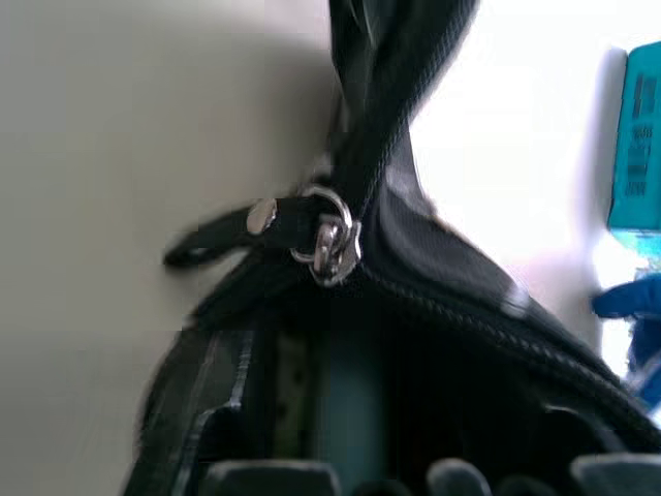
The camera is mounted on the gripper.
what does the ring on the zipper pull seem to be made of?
it looks like shiny silver metal.
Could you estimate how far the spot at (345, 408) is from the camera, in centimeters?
7.1 cm.
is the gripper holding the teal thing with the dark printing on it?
no, it's off at the right edge, away from the gripper.
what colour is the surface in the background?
white or pale grey
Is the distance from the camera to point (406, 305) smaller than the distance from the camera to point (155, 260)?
Yep.
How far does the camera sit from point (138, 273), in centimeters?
11.6 cm.
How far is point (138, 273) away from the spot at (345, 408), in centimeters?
7.5 cm.
